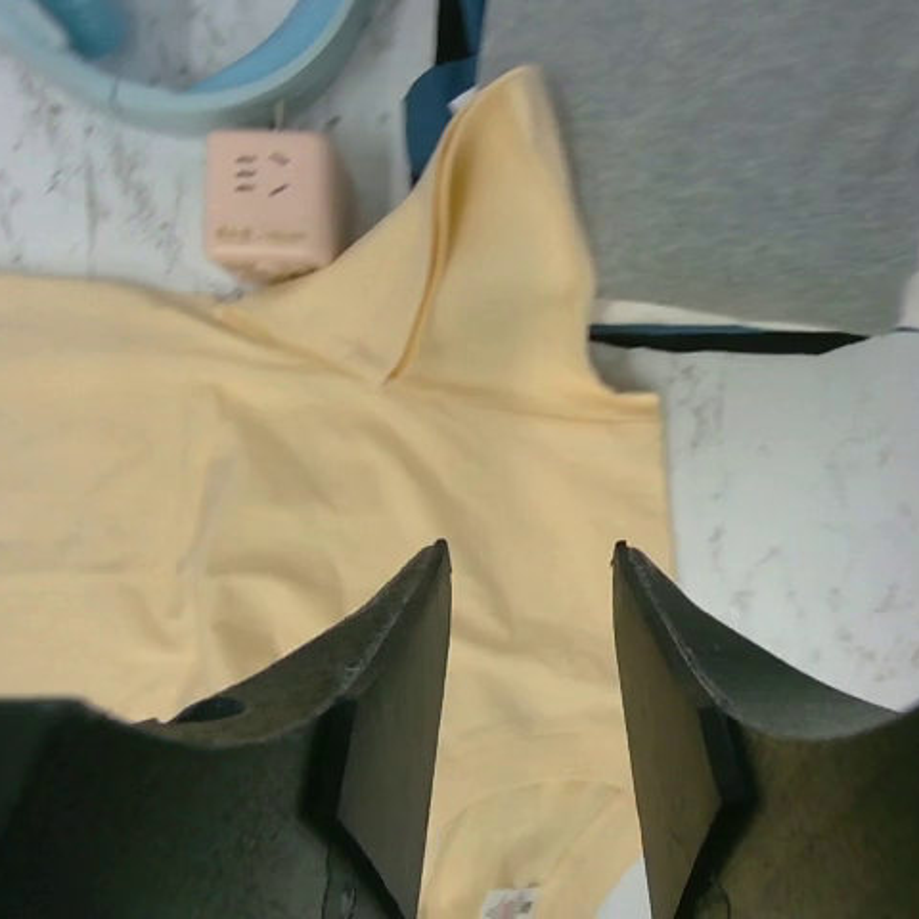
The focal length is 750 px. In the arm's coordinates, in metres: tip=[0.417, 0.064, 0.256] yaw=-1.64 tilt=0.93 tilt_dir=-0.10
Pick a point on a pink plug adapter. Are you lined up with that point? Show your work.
Pink plug adapter: at (272, 224)
Going straight down, the gripper lands at: (516, 530)
Error right in the image ≈ -0.107 m
Error up in the image ≈ 0.135 m
Image right, in the arm's axes = (cos(yaw), sin(yaw)) = (cos(-1.64), sin(-1.64)) = (-0.069, -0.998)
Image up, in the arm's axes = (-sin(yaw), cos(yaw)) = (0.998, -0.069)
Move = error right × image right + error up × image up = -0.107 × (-0.069, -0.998) + 0.135 × (0.998, -0.069) = (0.142, 0.097) m
Goal = tip + move = (0.417, 0.064) + (0.142, 0.097) = (0.559, 0.161) m
Length of the move = √(0.142² + 0.097²) = 0.172 m
Lined up (within 0.02 m)? 0.172 ≥ 0.02, so no
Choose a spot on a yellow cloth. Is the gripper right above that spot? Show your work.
Yellow cloth: at (180, 479)
Going straight down, the gripper lands at: (516, 530)
Error right in the image ≈ -0.169 m
Error up in the image ≈ 0.026 m
Image right, in the arm's axes = (cos(yaw), sin(yaw)) = (cos(-1.64), sin(-1.64)) = (-0.069, -0.998)
Image up, in the arm's axes = (-sin(yaw), cos(yaw)) = (0.998, -0.069)
Move = error right × image right + error up × image up = -0.169 × (-0.069, -0.998) + 0.026 × (0.998, -0.069) = (0.038, 0.167) m
Goal = tip + move = (0.417, 0.064) + (0.038, 0.167) = (0.455, 0.231) m
Length of the move = √(0.038² + 0.167²) = 0.171 m
Lined up (within 0.02 m)? 0.171 ≥ 0.02, so no
